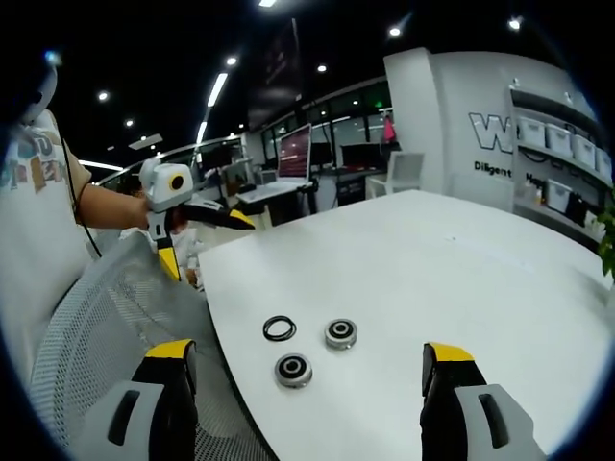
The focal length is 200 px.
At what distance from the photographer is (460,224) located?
547 millimetres

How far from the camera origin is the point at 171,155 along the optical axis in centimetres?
375.3

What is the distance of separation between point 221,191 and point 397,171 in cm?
299.8

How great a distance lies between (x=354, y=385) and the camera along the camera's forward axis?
0.180 m

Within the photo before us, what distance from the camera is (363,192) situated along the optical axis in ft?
7.154

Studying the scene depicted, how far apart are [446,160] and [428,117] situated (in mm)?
498

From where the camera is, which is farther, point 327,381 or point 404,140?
point 404,140

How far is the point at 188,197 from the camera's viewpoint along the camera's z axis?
0.268 metres

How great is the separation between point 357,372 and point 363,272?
21.5cm

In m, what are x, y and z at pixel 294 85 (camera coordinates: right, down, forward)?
(-0.047, -0.490, 0.490)

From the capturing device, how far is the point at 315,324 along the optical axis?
0.909ft

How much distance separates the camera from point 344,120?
3231 mm

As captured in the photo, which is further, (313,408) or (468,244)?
(468,244)

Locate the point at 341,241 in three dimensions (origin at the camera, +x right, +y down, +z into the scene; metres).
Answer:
(0.082, -0.006, 0.520)

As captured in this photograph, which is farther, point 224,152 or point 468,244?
point 224,152

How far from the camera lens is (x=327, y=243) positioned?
519 mm

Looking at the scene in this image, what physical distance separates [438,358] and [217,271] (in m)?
0.463

